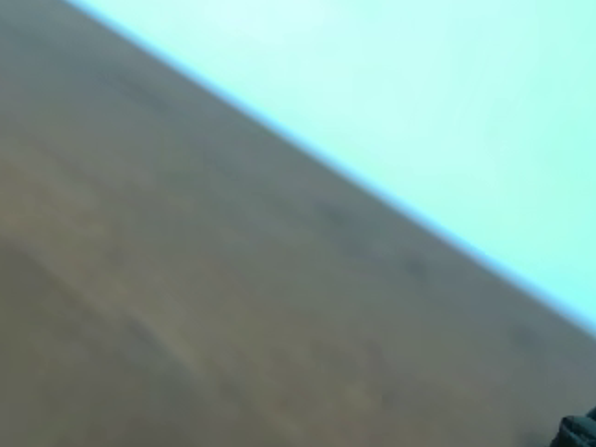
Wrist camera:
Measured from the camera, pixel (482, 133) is 23.3 inches away.
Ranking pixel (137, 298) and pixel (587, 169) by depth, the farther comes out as pixel (587, 169).
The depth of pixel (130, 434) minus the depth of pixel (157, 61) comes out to -13.9 inches.
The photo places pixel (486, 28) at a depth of 21.9 inches.
